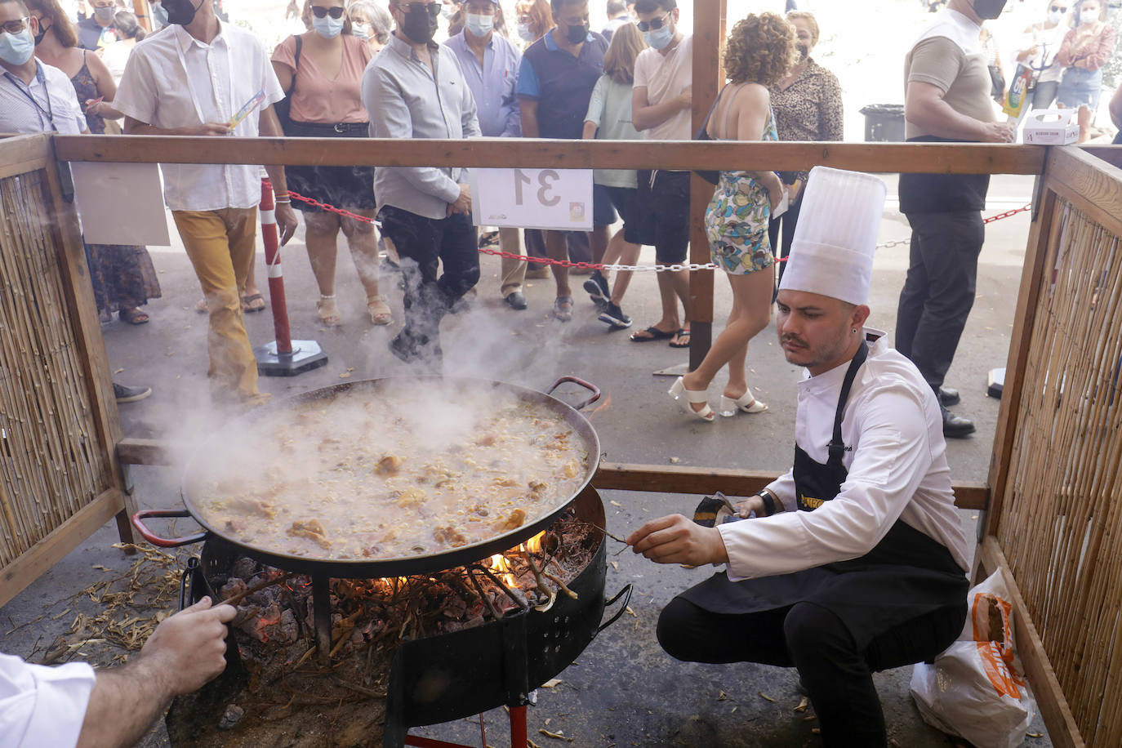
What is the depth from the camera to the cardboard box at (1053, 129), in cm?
295.3
